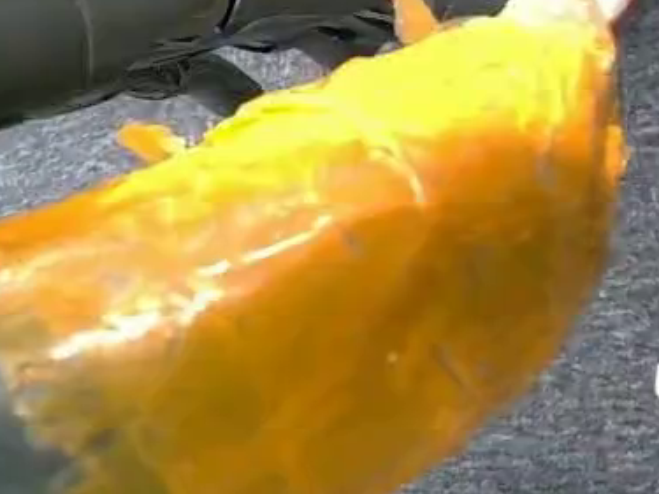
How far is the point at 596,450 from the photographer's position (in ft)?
1.952

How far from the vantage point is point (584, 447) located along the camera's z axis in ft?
1.968

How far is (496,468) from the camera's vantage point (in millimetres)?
627

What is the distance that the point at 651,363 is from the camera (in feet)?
1.931

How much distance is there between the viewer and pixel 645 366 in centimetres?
59.0
